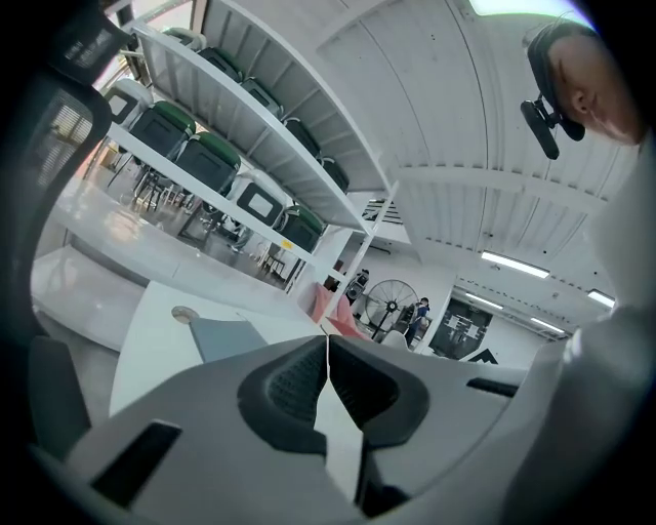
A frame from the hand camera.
**Question:** From this vantage point, how far off is the point at (222, 154), in meters? A rough figure will do. Return JSON.
**Answer:** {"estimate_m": 0.6}

**Question:** When you look at this picture and think about how far things are from the camera, which would you say is nearer, the point at (463, 227) or the point at (380, 236)? Return JSON.
**Answer:** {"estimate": "point at (463, 227)"}

**Question:** depth of the point at (313, 299)
[meters] A rough figure will do. Return JSON.
**Answer:** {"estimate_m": 1.7}

**Question:** Check whether the distance from the camera to the point at (246, 340) exceeds 0.53 m. Return JSON.
**Answer:** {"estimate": false}

